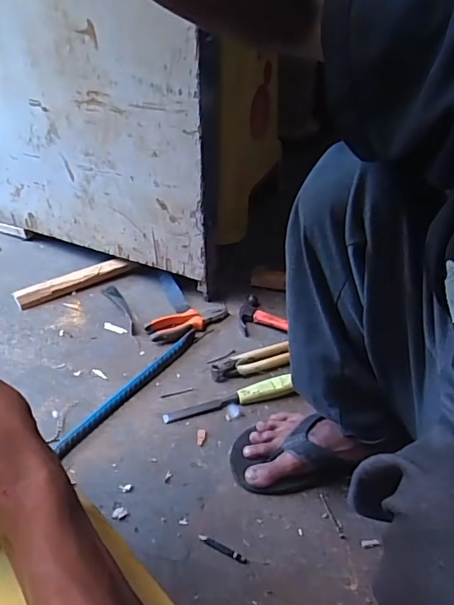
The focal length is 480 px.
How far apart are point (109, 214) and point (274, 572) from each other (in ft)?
2.192

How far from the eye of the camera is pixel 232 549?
0.592 m

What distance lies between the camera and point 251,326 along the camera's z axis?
904 millimetres

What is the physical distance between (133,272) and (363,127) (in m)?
0.702

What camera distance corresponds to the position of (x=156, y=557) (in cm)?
58.0

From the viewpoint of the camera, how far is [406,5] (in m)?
0.289

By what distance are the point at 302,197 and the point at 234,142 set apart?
0.606 meters

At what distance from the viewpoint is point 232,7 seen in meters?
0.349

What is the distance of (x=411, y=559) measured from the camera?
229mm

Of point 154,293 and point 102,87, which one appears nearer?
point 102,87

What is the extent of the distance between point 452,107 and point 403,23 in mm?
68

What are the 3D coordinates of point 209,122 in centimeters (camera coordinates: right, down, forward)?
(-2.7, -27.6, 73.5)

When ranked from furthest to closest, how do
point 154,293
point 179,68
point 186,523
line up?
point 154,293, point 179,68, point 186,523

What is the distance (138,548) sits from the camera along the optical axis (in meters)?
0.588

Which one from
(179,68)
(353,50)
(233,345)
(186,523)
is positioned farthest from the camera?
(233,345)

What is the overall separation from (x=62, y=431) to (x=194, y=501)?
0.227 meters

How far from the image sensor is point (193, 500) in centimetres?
64.0

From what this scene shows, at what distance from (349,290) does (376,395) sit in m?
0.168

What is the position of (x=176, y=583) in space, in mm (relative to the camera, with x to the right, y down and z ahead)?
(-59, 328, 559)

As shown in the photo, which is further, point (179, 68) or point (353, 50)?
point (179, 68)

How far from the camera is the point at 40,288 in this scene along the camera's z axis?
927mm

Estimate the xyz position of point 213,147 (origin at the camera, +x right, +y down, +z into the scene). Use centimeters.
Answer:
(-2.2, -24.9, 76.8)

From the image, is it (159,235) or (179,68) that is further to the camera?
(159,235)
